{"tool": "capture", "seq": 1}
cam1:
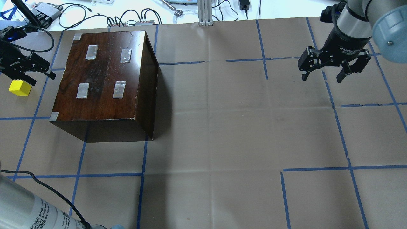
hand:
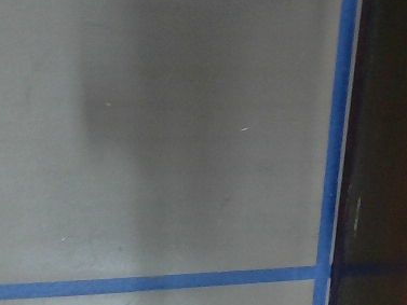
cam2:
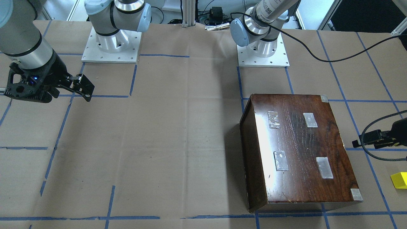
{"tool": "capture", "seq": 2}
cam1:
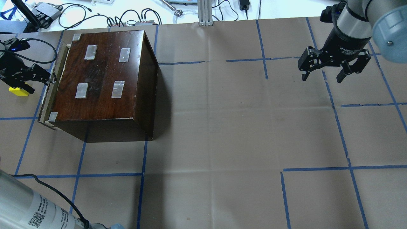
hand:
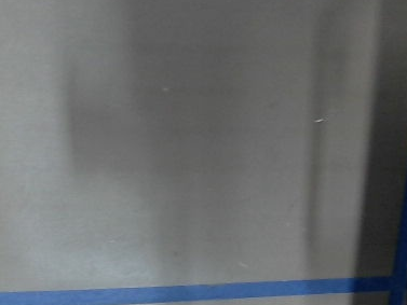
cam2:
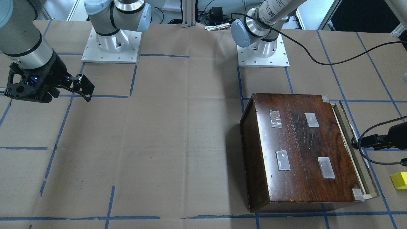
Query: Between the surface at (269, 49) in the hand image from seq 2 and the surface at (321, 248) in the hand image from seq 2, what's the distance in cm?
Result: ~11.7 cm.
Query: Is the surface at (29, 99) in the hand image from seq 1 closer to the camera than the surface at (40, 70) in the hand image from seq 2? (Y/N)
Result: N.
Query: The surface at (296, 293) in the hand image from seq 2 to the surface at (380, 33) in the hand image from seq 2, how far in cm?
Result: ~15.3 cm.
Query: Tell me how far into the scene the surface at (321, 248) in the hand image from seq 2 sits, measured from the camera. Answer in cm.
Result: ~28.7 cm.
